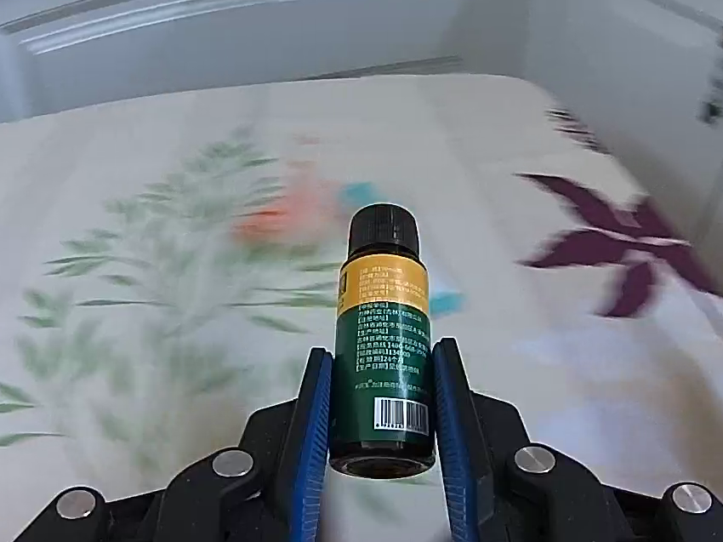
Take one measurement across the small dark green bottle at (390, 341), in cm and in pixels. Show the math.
Physical size ≈ 2.1 cm
Opposite edges: (336, 341), (429, 341)
Size in the image = 429 - 336 = 93 px
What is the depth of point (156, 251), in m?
0.246
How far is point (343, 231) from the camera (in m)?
0.261
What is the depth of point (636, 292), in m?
0.228
